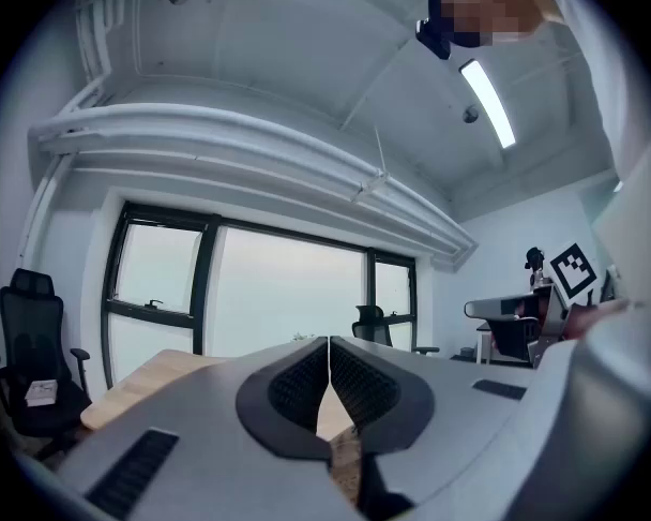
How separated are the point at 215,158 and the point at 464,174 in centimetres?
365.5

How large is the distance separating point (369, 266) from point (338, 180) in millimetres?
1086

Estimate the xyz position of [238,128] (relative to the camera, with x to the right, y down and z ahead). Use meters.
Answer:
(-0.459, -0.692, 0.643)

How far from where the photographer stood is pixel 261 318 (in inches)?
51.72

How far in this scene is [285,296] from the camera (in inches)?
56.75

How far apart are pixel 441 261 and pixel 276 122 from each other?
296.5cm

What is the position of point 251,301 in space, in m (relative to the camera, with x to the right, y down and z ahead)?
(-0.641, 0.356, 1.300)

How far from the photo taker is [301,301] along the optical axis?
1.50 metres

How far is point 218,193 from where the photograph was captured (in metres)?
1.01

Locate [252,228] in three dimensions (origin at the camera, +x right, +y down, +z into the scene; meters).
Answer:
(-0.656, -0.282, 1.359)

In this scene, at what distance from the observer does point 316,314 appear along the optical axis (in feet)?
5.08

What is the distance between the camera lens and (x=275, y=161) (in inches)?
36.12

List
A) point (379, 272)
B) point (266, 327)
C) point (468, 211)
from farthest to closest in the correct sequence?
point (468, 211)
point (379, 272)
point (266, 327)

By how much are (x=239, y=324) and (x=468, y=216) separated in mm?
3865

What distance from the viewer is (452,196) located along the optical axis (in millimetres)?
2705

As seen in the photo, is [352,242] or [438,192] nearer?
[352,242]

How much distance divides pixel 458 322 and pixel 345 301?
228.2cm

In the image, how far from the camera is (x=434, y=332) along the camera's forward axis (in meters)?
1.88

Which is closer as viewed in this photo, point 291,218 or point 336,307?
point 291,218

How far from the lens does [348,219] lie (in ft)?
4.95

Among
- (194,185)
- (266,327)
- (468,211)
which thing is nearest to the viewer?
(194,185)

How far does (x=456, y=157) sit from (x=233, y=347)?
150.77 inches
